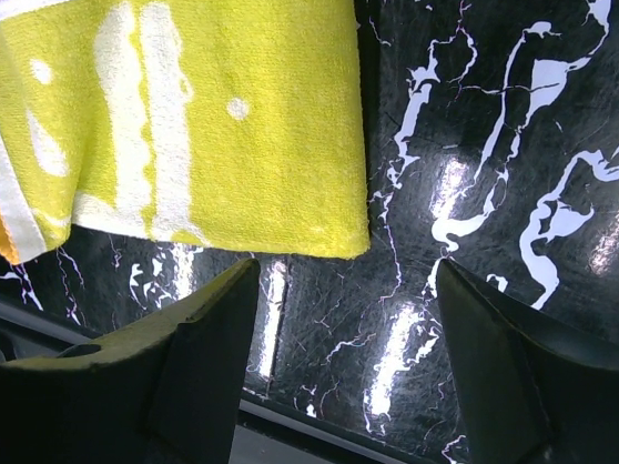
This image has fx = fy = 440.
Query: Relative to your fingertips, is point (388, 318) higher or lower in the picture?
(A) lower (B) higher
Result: A
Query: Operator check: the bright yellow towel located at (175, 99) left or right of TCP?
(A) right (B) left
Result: B
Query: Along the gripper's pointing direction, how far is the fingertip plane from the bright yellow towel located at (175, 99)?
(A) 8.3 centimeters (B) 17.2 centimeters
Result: A
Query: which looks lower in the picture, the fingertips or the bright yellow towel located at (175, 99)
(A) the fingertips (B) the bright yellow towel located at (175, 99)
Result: A
